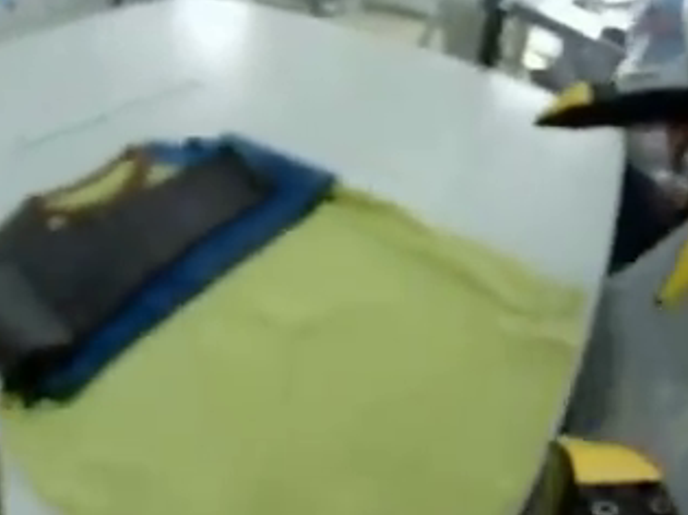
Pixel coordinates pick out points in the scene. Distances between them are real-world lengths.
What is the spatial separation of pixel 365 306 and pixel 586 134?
1.812 feet

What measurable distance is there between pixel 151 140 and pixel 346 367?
1.066 ft

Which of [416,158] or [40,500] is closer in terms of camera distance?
[40,500]

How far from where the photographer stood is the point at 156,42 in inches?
29.83

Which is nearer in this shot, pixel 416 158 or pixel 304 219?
pixel 304 219

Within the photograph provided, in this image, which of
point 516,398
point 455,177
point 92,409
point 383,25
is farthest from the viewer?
point 383,25

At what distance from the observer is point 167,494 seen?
0.201m

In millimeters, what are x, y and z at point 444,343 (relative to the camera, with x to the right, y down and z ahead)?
(69, 57, 306)

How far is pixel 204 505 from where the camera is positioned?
20.1 cm

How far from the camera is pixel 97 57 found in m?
0.676

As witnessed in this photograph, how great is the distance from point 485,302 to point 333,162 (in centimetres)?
21.9

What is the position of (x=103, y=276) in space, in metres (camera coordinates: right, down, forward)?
(-0.170, 0.014, 0.300)

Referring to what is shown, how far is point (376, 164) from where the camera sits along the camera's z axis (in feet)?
1.565

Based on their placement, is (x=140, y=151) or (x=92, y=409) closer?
(x=92, y=409)

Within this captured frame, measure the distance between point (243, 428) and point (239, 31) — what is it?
823 mm

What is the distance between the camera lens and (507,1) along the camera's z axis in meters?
0.807

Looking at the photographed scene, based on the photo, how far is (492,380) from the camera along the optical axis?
0.287 metres

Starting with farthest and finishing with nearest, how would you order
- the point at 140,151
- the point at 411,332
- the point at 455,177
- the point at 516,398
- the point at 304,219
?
the point at 455,177, the point at 140,151, the point at 304,219, the point at 411,332, the point at 516,398

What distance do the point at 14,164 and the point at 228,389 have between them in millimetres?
371

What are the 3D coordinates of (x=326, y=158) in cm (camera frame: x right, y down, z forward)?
(-1.7, -10.3, 47.5)

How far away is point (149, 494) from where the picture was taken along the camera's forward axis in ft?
0.650

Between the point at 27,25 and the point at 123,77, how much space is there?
1860 mm

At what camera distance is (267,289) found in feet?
1.055
